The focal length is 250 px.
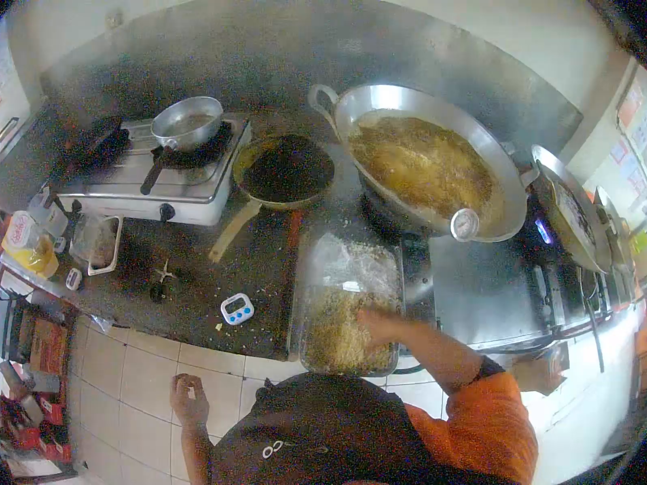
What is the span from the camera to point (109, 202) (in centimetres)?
48.5

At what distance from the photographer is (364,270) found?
590 mm

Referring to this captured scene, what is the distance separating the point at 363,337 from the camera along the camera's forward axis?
0.501 m

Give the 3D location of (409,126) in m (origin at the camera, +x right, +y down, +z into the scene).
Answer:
(0.233, -0.308, 0.583)

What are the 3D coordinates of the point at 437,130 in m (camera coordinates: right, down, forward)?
(0.325, -0.313, 0.596)

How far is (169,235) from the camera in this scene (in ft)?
1.746

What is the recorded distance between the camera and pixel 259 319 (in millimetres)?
518

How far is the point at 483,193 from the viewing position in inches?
19.59

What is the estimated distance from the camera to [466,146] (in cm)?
58.6

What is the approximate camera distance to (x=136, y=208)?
502 millimetres

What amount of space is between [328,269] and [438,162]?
361 millimetres

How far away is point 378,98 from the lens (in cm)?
59.7

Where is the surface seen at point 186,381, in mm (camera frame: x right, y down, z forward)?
(-252, 264, 362)
